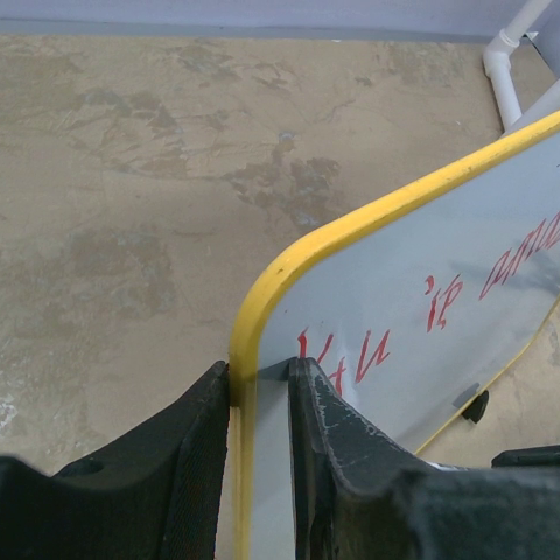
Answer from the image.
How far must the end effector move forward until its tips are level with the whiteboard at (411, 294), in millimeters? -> 40
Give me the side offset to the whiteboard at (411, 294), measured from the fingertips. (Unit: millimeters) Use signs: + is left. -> -51
